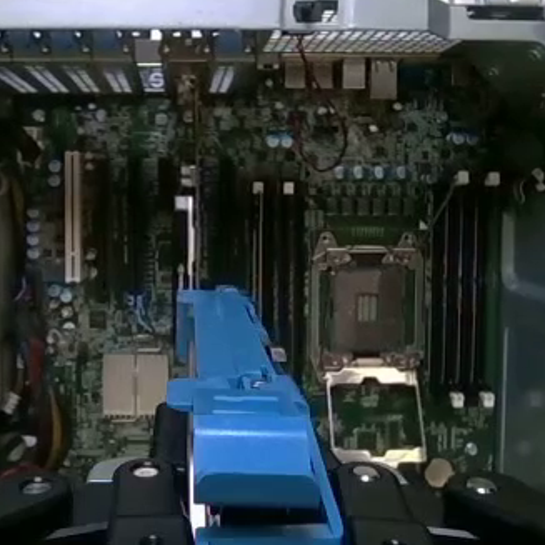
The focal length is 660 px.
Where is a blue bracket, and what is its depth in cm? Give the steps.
Pixel: (255, 450)
Opposite edges: (192, 459), (314, 435)
Size in the image = √((314 − 192)² + (459 − 435)²) = 124 px
Real size ≈ 2.2 cm
Distance from the camera = focal length × real size ÷ size in the image = 660 × 2.2 ÷ 124 = 11.7 cm
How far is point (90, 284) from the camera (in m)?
0.45
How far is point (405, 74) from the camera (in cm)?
43.8
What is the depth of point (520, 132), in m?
0.43
